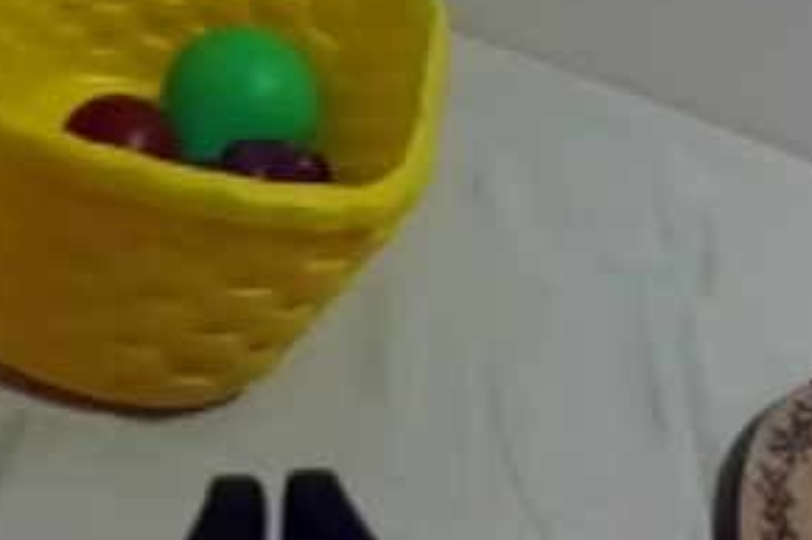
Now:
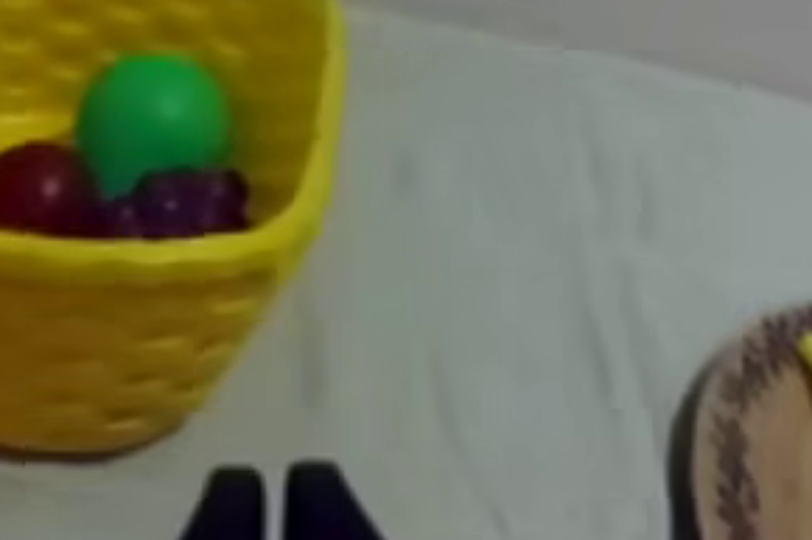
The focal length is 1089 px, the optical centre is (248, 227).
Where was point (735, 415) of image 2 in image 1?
[781, 469]
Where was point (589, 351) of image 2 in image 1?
[644, 386]
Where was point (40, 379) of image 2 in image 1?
[112, 316]
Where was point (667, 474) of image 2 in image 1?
[713, 517]
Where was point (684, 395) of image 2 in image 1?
[733, 443]
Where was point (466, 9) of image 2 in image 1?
[547, 50]
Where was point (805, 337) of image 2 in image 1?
out of view
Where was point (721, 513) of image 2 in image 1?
out of view
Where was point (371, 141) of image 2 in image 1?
[446, 157]
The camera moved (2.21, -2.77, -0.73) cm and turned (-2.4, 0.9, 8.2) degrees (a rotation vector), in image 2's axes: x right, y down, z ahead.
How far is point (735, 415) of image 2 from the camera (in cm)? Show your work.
Match in image 1: (781, 469)
Lens distortion: too large to triangulate
Depth ≈ 40.7 cm
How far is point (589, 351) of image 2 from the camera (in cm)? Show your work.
Match in image 1: (644, 386)
Lens distortion: too large to triangulate
Depth ≈ 44.5 cm
